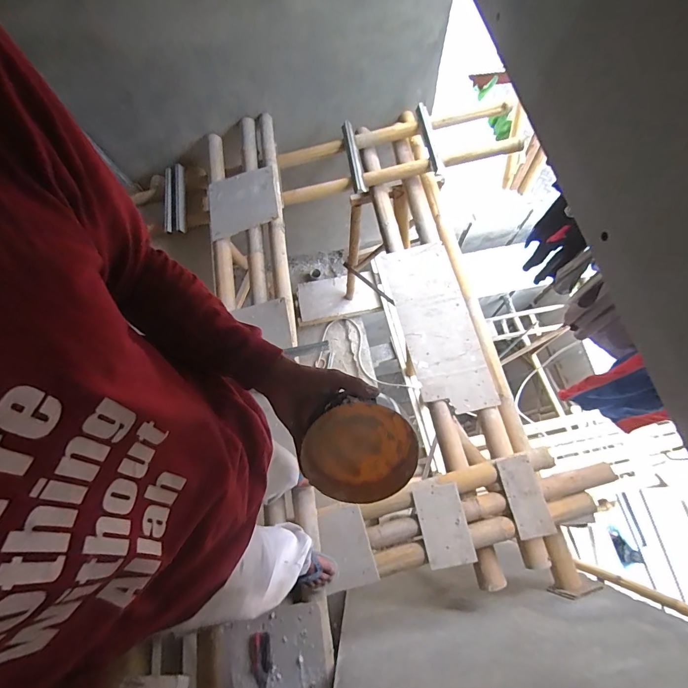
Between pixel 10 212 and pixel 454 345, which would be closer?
pixel 10 212

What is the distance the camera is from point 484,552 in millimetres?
1346

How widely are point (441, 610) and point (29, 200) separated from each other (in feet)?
5.88

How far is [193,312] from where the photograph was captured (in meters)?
0.44

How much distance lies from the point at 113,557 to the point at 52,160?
26.1 centimetres

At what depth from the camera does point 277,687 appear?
1.16m

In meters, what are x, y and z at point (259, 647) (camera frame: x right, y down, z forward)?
(-0.266, 0.960, 1.189)

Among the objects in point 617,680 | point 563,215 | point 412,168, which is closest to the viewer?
point 617,680

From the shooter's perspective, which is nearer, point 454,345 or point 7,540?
point 7,540

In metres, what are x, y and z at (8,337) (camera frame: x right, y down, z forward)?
(-0.162, -0.003, 0.182)

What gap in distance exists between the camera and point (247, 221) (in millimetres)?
1773

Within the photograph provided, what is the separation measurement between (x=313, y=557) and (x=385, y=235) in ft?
4.69

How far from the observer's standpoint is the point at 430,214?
1.90m

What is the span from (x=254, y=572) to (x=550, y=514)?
1.09m

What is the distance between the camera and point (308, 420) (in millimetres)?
481

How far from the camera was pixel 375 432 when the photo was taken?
0.49 metres

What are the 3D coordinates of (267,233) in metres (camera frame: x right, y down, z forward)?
(-0.354, -0.511, 1.731)

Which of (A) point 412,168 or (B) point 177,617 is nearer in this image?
(B) point 177,617

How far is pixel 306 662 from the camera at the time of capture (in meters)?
1.17

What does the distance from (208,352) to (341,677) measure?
46.14 inches

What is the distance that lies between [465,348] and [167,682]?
1399mm

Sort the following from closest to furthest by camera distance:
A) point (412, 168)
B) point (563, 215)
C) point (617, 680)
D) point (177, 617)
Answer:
point (177, 617)
point (617, 680)
point (563, 215)
point (412, 168)

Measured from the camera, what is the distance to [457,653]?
44.22 inches
